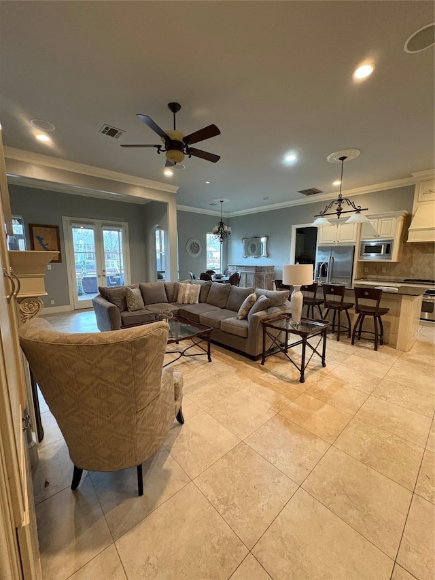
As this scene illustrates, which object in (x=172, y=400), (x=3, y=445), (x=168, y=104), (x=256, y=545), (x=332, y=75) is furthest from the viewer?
(x=168, y=104)

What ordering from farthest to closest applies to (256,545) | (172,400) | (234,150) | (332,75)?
(234,150)
(332,75)
(172,400)
(256,545)

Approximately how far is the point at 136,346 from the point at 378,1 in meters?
2.61

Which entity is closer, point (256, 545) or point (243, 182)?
point (256, 545)

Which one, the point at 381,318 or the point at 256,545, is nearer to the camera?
the point at 256,545

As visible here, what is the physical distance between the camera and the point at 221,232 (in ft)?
22.8

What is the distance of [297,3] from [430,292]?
513cm

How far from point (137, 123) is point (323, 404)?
12.5 ft

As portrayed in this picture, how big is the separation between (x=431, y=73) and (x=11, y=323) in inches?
150

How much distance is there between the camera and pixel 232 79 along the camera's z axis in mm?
2193

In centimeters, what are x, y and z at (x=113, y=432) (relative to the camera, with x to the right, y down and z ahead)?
(-53, 73, 119)

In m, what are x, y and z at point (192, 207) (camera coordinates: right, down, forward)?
(-0.83, -2.78, 7.80)

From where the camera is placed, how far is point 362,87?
229 cm

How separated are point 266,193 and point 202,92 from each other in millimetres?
4019

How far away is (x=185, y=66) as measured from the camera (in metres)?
2.06

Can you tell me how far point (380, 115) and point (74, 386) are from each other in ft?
12.9

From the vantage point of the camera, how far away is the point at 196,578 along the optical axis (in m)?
1.04

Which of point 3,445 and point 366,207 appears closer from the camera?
point 3,445

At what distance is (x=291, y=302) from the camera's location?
10.1 ft

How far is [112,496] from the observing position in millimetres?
1403

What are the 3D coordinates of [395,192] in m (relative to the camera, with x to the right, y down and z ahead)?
(3.80, -2.07, 4.96)

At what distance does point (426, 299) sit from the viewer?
15.1 feet

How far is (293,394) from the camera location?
2398 millimetres
